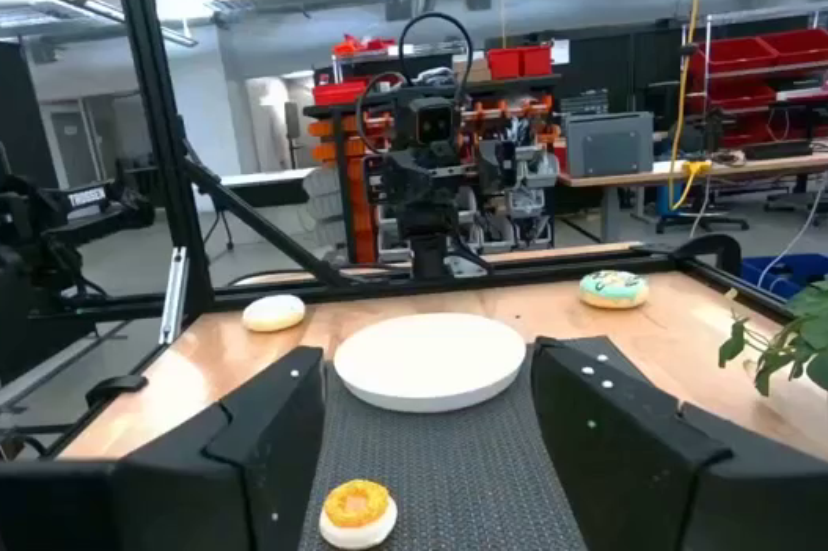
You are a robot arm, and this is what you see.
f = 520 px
**Robot, how far are your fingertips from the round white plate located at <426, 363>?
(A) 166 millimeters (B) 105 millimeters (C) 264 millimeters (D) 419 millimeters**
(D) 419 millimeters

